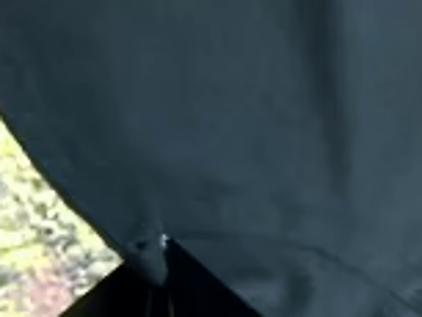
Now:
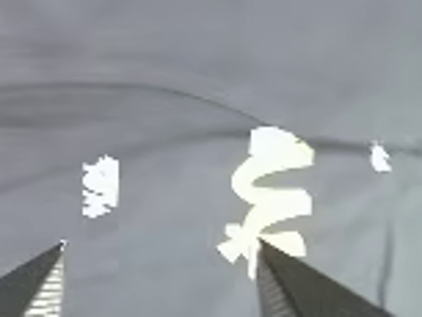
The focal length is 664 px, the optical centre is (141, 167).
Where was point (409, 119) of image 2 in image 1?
out of view
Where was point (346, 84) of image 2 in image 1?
out of view
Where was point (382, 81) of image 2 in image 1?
out of view
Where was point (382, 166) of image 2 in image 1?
out of view
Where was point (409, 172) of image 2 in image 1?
out of view
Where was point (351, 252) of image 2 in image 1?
out of view
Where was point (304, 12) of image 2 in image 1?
out of view
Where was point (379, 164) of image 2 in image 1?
out of view
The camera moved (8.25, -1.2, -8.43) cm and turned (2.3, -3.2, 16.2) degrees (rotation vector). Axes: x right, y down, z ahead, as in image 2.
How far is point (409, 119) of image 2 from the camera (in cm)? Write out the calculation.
Match in image 1: out of view, so can't triangulate
Depth by eye ≈ 39.3 cm
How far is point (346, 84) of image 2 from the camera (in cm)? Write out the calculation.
Match in image 1: out of view, so can't triangulate
Depth by eye ≈ 36.5 cm
